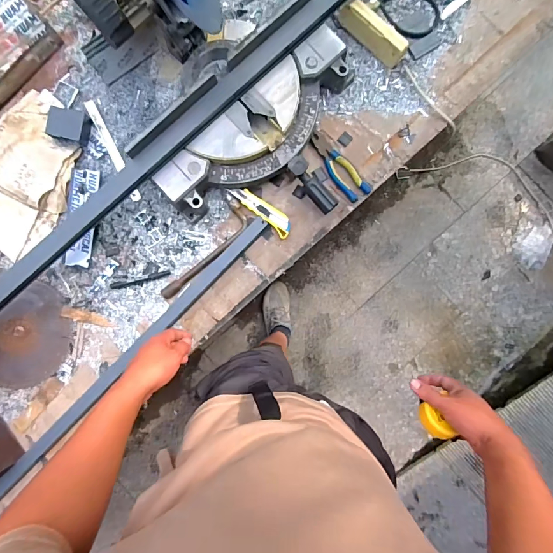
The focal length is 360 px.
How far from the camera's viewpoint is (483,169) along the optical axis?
1534 millimetres

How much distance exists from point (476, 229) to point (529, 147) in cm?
43.7

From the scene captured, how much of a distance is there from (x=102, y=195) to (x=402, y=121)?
65.4 centimetres

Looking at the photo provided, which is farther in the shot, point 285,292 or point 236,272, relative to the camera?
point 285,292

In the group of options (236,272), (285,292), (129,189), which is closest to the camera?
(129,189)

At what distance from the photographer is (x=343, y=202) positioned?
793 millimetres

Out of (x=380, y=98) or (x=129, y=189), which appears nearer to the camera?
(x=129, y=189)

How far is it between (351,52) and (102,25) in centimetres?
51.4

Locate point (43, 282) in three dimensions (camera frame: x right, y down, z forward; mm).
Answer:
(-517, 13, 795)

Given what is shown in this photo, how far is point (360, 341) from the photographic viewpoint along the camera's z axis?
149.4cm

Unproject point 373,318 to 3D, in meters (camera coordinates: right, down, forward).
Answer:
(0.396, 0.170, 1.500)

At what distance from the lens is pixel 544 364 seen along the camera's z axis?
138.0 cm

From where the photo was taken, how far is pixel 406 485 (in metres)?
1.448

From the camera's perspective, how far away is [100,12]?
614 millimetres

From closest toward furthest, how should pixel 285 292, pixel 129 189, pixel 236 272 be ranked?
1. pixel 129 189
2. pixel 236 272
3. pixel 285 292

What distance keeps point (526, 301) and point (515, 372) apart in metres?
0.294

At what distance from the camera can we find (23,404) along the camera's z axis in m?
0.783

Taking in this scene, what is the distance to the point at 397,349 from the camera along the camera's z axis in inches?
58.61

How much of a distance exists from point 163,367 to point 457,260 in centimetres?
134.2

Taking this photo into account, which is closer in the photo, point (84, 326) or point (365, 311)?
point (84, 326)

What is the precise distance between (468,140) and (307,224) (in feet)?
3.812

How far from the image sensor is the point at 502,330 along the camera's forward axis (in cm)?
149.6

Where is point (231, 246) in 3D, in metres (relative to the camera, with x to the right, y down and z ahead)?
(-0.097, -0.065, 0.782)
